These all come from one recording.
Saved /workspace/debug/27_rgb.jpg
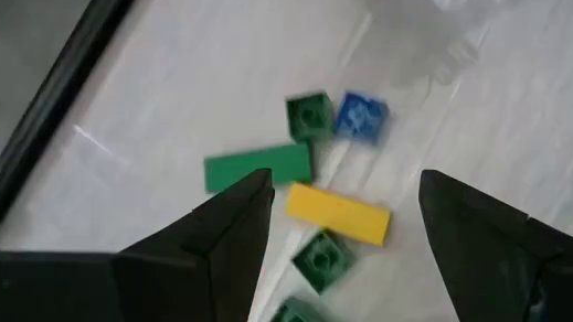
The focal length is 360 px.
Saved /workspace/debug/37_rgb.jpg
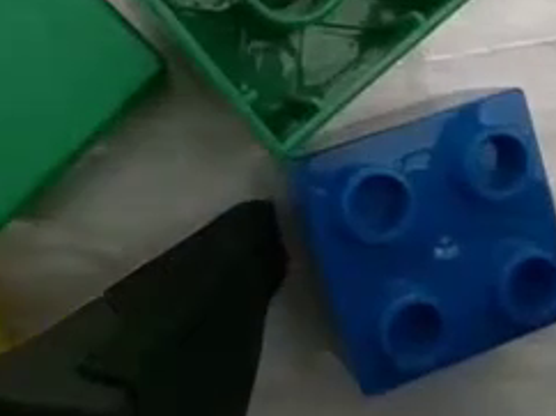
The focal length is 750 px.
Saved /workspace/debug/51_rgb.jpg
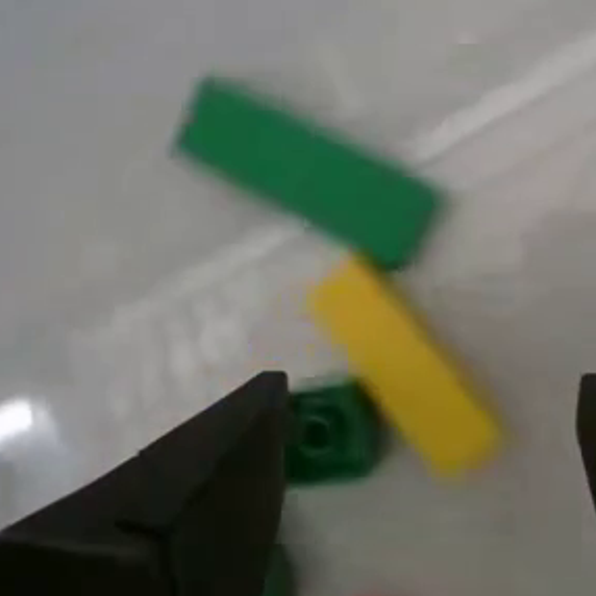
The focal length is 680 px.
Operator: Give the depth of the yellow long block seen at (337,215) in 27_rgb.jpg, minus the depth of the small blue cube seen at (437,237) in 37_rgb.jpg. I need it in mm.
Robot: 166 millimetres
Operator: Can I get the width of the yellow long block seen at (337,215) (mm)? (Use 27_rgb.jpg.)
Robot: 26 millimetres
